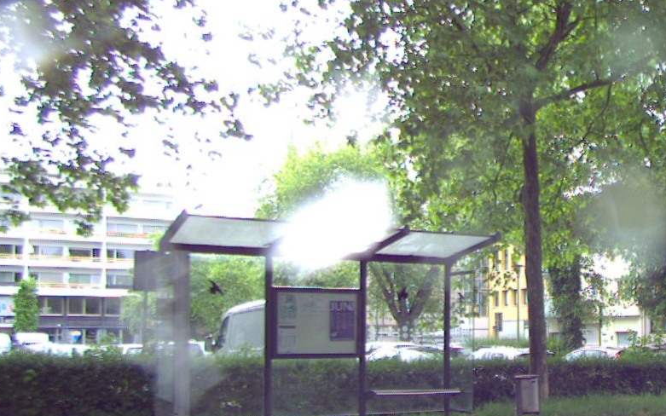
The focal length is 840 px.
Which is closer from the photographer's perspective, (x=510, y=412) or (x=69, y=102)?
(x=510, y=412)

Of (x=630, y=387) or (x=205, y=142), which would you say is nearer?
(x=205, y=142)

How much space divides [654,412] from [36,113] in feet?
37.2

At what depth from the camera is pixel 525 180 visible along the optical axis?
48.9 feet

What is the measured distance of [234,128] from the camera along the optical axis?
14186 millimetres

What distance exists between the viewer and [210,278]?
7676cm

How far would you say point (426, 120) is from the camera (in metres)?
11.8

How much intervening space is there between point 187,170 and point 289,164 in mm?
27892

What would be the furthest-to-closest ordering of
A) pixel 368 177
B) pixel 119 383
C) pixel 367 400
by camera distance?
pixel 368 177 → pixel 367 400 → pixel 119 383

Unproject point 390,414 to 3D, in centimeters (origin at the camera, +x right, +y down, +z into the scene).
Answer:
(89, 314, 1315)

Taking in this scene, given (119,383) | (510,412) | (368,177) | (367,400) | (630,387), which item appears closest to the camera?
(510,412)

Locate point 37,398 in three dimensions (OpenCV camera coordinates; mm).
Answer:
(-4274, 2736, 13099)

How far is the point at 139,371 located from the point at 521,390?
6.01 meters

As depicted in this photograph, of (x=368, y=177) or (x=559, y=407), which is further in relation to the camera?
(x=368, y=177)

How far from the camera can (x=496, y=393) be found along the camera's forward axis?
52.7 ft

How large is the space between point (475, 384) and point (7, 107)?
970 centimetres

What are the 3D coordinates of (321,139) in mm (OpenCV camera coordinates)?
(-400, -3262, 43570)

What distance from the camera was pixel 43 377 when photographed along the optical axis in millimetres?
13223

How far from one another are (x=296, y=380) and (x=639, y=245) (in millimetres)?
14354

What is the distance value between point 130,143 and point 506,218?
804 cm

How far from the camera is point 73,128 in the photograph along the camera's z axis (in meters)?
16.8

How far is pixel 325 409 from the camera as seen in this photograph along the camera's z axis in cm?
1471

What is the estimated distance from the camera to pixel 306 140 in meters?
42.3
